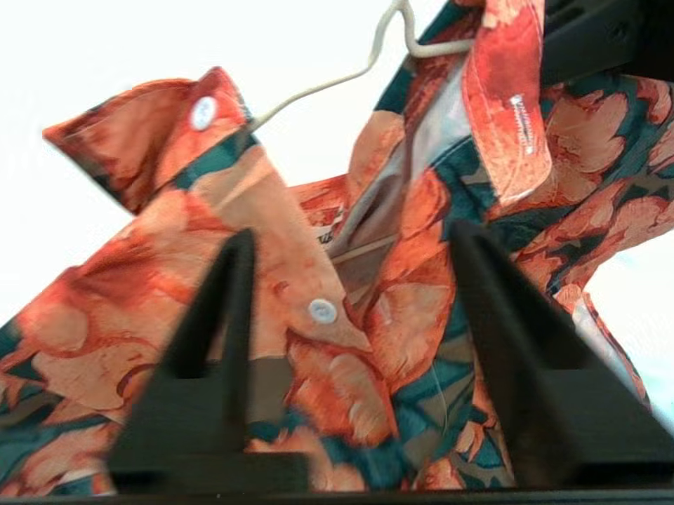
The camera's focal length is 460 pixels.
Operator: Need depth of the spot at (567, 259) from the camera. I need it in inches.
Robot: 13.3
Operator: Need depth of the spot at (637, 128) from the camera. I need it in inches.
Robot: 8.7
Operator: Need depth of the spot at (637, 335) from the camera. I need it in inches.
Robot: 18.6
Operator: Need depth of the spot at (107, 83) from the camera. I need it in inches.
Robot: 22.4
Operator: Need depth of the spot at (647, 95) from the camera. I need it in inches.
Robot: 8.1
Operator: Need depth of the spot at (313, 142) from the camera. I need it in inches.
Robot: 21.5
